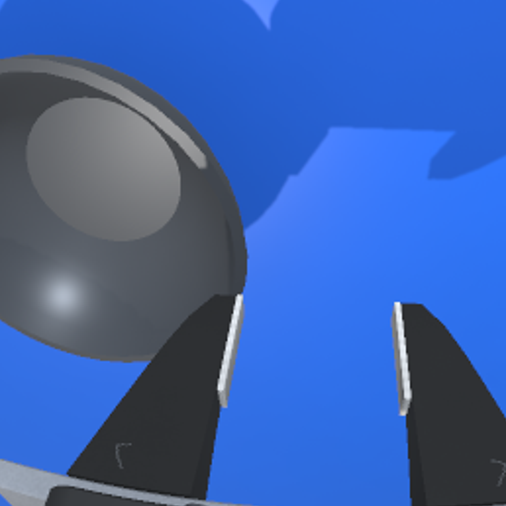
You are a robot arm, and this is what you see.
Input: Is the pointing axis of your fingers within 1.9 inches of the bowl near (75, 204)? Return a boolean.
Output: false
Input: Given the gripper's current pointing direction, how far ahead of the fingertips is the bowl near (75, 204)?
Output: Close to 0.033 metres.
